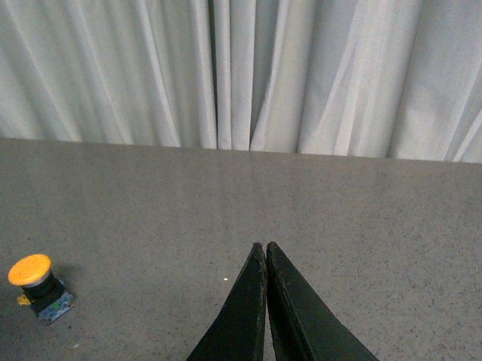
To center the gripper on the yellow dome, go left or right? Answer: Left.
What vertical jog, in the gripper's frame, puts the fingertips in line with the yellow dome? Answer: Down: 6.3 inches.
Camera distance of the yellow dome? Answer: Approximately 12.1 inches.
